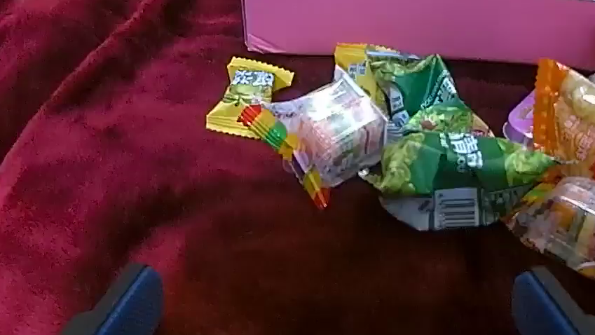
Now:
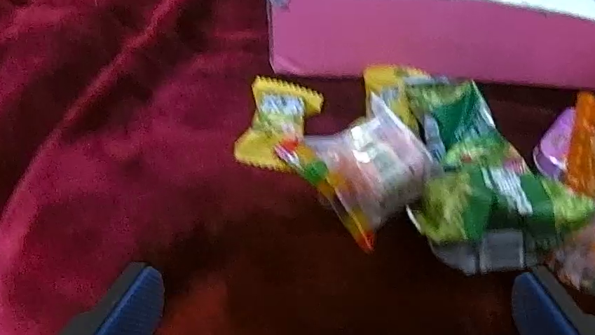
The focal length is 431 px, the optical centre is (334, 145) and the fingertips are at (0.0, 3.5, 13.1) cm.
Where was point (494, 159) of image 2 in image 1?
[457, 126]
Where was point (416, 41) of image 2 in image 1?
[388, 22]
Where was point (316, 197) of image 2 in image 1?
[278, 160]
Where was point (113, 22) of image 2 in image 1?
[104, 12]
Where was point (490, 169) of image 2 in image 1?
[450, 133]
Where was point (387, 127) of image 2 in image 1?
[346, 93]
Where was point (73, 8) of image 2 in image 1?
out of view
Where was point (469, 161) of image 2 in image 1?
[430, 127]
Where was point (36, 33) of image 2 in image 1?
[32, 20]
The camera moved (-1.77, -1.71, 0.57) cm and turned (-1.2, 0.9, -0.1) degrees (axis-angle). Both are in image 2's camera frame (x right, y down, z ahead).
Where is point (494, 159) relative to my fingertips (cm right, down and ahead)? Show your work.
Same point in image 1: (457, 126)
Lens distortion: too large to triangulate
Depth ≈ 16.8 cm
Right of the camera ≈ 6.6 cm
Down from the camera ≈ 0.6 cm
Offset = (right, down, depth) - fingertips = (6.6, 0.6, 16.8) - (0.0, 3.5, 13.1) = (6.6, -2.9, 3.7) cm
Between the fingers? no
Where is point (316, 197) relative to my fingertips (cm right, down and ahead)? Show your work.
Same point in image 1: (278, 160)
Lens distortion: small
Without the rotation = (278, 160) rotated by (1.2, -0.9, 0.1) degrees = (271, 151)
Parallax in y = 151 - 197 = -46 px
Pixels from centre = 151 - 145 = 6 px
Depth = (focal length · move down - pixels from centre · move ahead) / parallax = (431 · (-1.71) - 6 · 0.57) / (-46) = (-737.01 - 3.42) / (-46) = -740.43 / (-46) = 16.1 cm
Right of the camera = (x - centre x) · depth / focal length = (316 - 334) · 16.1 / 431 = -0.7 cm
Down from the camera = (y - centre y) · depth / focal length = (197 - 145) · 16.1 / 431 = 1.9 cm
Offset = (right, down, depth) - fingertips = (-0.7, 1.9, 16.1) - (0.0, 3.5, 13.1) = (-0.7, -1.6, 3.0) cm
Between the fingers? no
